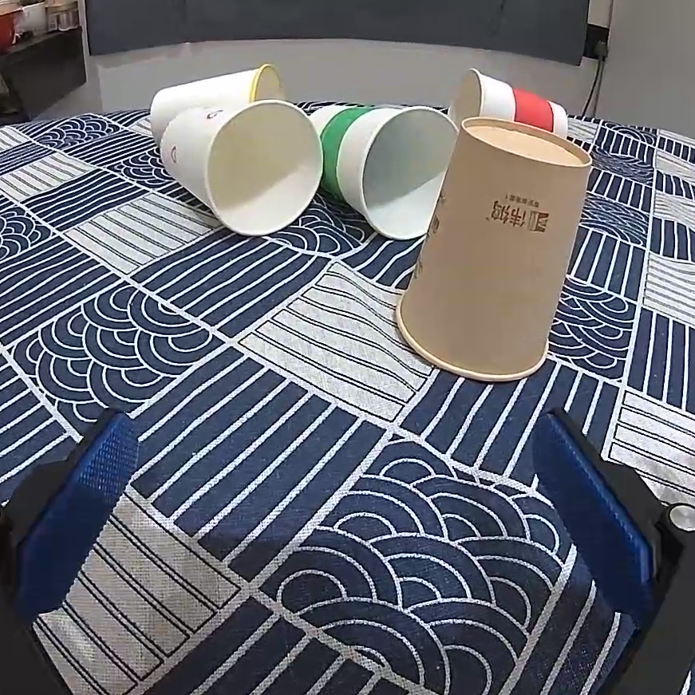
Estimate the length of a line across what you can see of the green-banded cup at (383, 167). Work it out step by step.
Physical span ≈ 6.9 cm
Edge pixels: (382, 234), (384, 106)
Span in the image = √((384 - 382)² + (234 - 106)²) = 128 px
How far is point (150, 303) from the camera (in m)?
0.21
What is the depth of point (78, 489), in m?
0.08
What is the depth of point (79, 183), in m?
0.32
